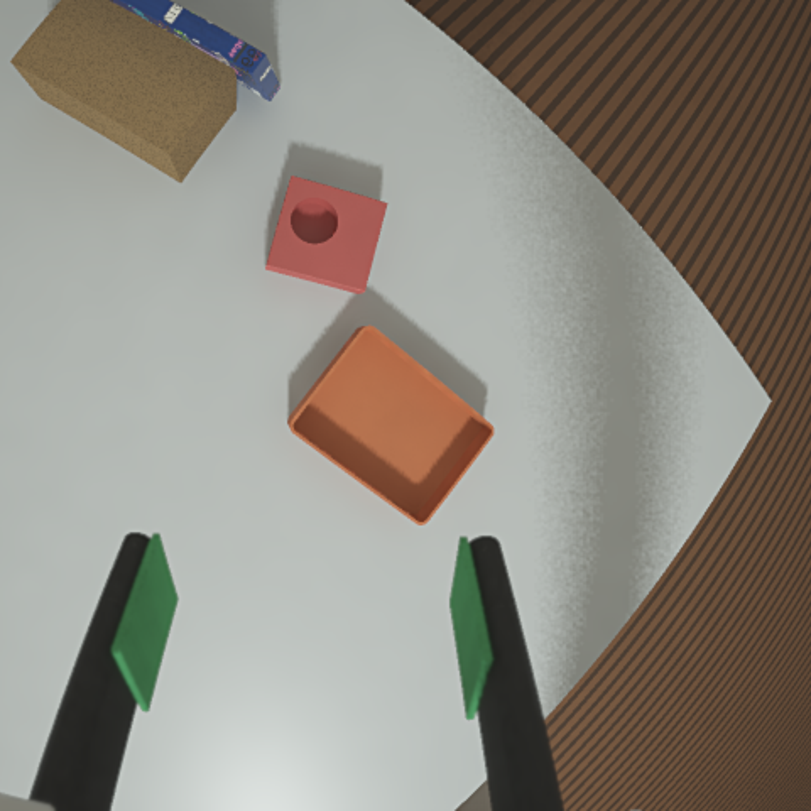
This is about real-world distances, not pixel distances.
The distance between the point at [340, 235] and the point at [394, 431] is 127 millimeters.
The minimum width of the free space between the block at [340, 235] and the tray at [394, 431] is 20 millimeters.
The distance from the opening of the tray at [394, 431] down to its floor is 17 millimeters.
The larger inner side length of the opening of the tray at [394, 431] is 105 millimeters.
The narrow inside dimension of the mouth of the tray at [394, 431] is 76 millimeters.
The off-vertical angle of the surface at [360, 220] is 90°.
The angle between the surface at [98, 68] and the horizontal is 0°.
